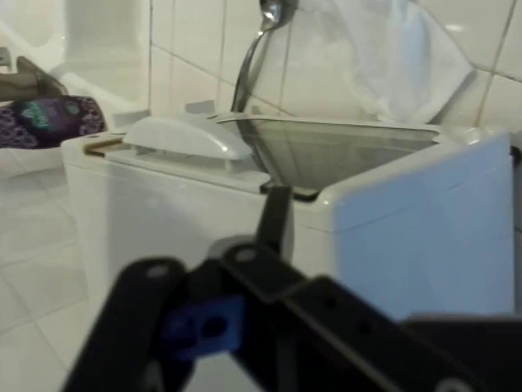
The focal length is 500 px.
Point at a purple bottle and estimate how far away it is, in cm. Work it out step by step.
Position in the image: (32, 124)
Edge pixels: (14, 101), (19, 148)
Size in the image = sqrt((19 - 14)**2 + (148 - 101)**2) = 47 px
Physical size ~ 7.9 cm
Distance = focal length * physical size / size in the image = 500 * 7.9 / 47 = 84.0 cm
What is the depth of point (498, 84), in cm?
37.6
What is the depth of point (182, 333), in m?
0.11
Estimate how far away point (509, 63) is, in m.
0.37
